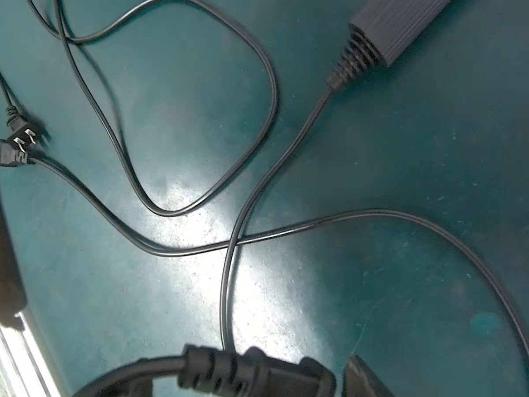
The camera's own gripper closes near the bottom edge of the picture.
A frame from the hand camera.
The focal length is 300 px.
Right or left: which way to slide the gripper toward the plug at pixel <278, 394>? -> Right.
